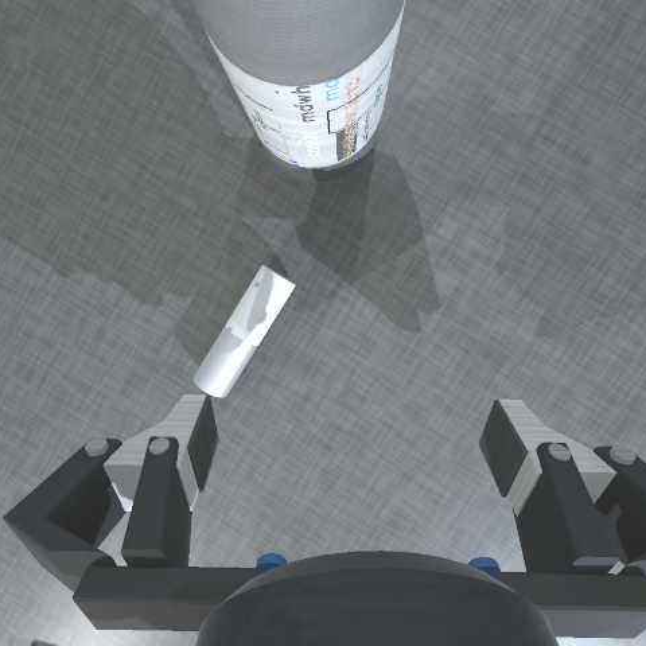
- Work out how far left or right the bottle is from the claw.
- left by 1.2 centimetres
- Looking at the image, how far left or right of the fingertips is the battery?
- left by 3.7 centimetres
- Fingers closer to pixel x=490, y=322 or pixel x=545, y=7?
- pixel x=490, y=322
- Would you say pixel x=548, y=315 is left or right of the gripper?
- right
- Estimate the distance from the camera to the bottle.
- 7.4 centimetres
